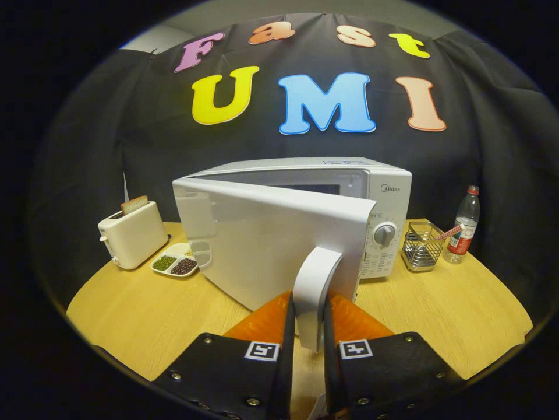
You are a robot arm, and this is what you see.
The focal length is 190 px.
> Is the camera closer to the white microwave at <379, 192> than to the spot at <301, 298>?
no
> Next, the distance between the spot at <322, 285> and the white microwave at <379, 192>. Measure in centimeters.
around 19.5 centimeters
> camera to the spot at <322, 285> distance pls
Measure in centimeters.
around 10.7 centimeters
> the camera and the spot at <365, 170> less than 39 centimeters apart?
yes
